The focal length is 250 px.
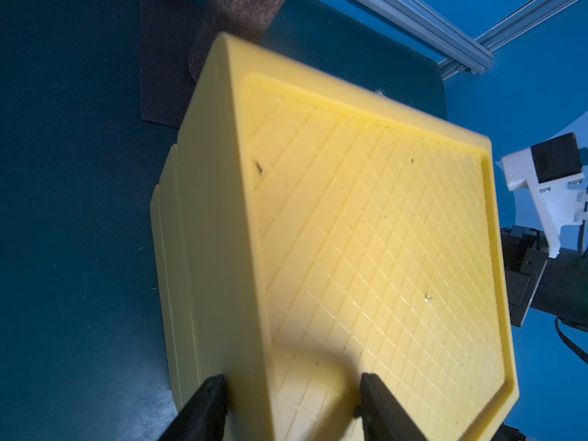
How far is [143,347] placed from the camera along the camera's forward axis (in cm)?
23.7

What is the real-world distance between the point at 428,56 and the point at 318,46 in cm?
36.1

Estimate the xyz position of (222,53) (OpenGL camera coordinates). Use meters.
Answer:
(-0.021, 0.045, -0.073)

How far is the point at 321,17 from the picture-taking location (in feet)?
1.330

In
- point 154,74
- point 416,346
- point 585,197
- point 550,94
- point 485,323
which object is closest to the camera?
point 416,346

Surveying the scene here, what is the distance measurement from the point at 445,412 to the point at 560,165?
7.91 inches

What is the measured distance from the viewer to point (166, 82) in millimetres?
269

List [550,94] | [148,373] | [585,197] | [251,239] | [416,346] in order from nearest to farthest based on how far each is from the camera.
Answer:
[251,239]
[416,346]
[585,197]
[148,373]
[550,94]

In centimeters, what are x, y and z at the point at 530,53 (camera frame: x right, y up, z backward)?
(52.6, 34.8, -54.6)

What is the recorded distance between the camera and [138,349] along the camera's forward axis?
23.5 cm

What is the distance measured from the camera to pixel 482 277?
14.5 cm

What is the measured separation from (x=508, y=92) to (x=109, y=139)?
0.792 m

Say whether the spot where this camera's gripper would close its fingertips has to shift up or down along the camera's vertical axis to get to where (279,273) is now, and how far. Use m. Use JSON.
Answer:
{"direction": "up", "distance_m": 0.037}

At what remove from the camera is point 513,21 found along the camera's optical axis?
1.785 feet

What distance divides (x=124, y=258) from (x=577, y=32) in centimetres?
86.6

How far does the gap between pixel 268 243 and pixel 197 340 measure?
0.067 meters

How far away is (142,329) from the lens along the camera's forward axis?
0.781 ft

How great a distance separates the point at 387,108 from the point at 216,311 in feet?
0.333

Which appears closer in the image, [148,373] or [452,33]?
[148,373]

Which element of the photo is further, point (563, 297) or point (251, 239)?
point (563, 297)

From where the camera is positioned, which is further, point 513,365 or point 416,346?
point 513,365

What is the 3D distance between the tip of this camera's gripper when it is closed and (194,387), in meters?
0.066

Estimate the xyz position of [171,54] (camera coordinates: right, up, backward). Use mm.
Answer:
(-134, 169, -273)

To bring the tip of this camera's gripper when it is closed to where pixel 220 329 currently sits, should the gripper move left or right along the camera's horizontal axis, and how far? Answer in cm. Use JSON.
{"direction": "left", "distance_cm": 2.7}

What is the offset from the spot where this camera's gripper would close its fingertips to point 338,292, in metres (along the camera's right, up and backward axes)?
(0.014, 0.028, 0.008)

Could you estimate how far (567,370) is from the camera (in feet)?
1.665

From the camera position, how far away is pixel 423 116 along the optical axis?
0.117 meters
